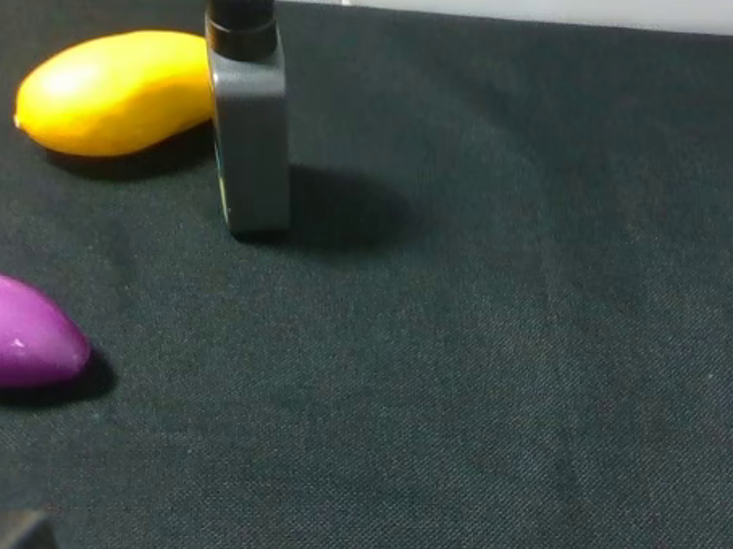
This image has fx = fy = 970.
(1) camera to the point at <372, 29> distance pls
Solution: 65.9 cm
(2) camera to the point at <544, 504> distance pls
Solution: 42.0 cm
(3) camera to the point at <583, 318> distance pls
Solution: 49.5 cm
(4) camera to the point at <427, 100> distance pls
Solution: 61.1 cm
